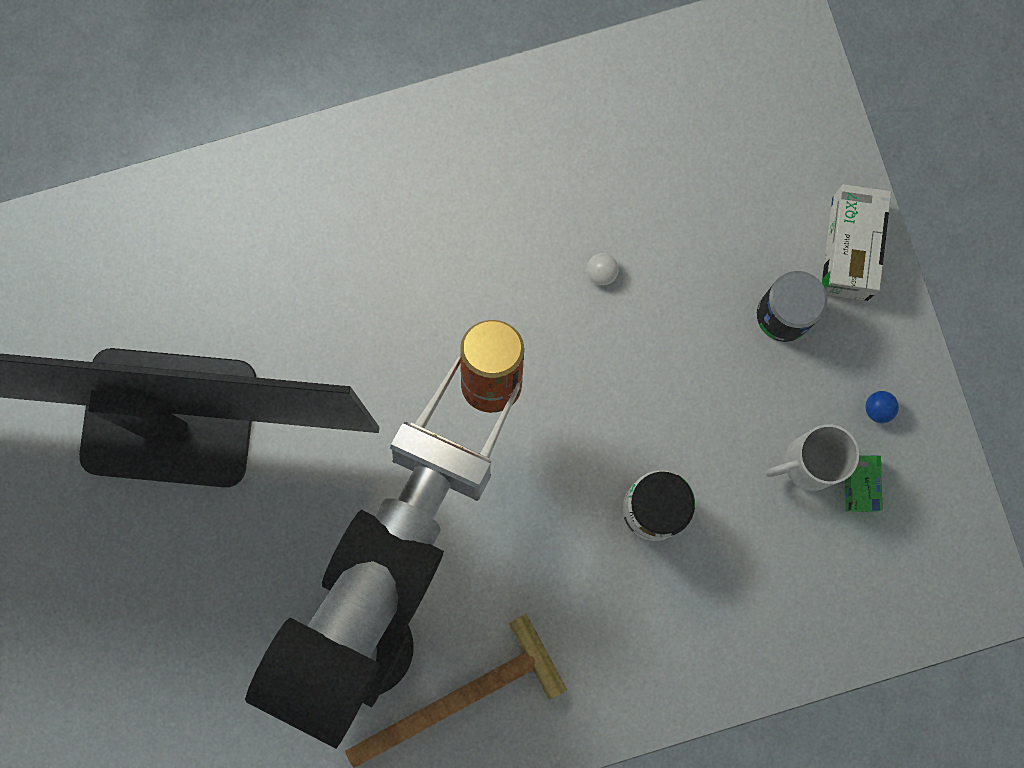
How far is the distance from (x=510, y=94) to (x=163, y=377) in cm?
73.1

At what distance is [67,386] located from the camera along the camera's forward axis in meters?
1.77

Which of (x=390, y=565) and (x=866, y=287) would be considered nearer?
(x=390, y=565)

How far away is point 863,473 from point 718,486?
0.615 feet

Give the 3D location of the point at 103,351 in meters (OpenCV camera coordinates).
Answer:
(-0.542, -0.043, 2.052)

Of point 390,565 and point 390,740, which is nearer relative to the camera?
point 390,565

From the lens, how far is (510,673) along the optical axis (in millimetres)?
1975

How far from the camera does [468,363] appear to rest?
69.82 inches

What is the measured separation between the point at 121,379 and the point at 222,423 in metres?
0.38

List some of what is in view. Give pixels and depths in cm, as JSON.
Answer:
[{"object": "ball", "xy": [882, 407], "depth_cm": 200.8}, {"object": "can", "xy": [491, 365], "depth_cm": 177.2}]

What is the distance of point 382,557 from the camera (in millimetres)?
1682

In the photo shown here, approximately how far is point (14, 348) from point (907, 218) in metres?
1.65

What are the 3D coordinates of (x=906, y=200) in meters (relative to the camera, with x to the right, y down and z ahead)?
(0.739, -0.344, 2.898)

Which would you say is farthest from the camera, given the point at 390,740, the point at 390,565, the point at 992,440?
the point at 992,440

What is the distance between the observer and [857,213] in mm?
2018

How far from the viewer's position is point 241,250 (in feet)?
6.83

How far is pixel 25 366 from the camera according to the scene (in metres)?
1.63

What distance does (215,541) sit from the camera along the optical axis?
6.645 ft
